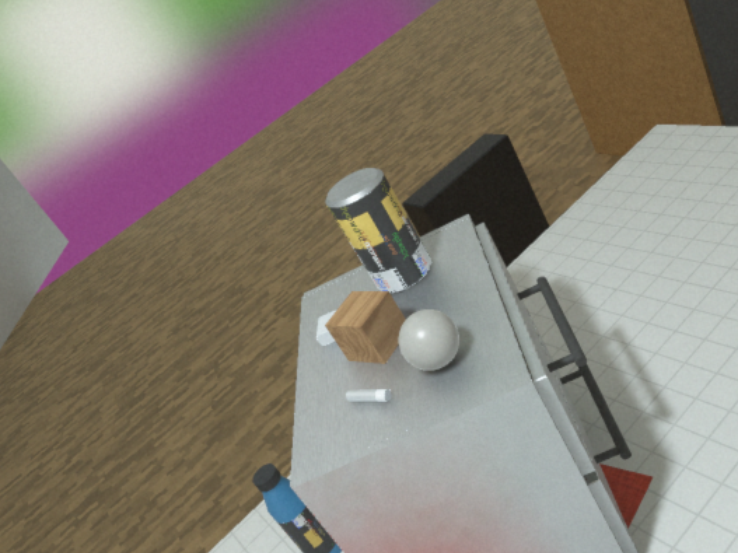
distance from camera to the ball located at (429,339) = 0.63 metres
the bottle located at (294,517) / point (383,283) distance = 0.30 metres
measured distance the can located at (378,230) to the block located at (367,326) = 0.11 metres
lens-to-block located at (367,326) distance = 0.70 metres
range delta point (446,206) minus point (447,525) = 1.30 metres
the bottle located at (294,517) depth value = 0.89 metres
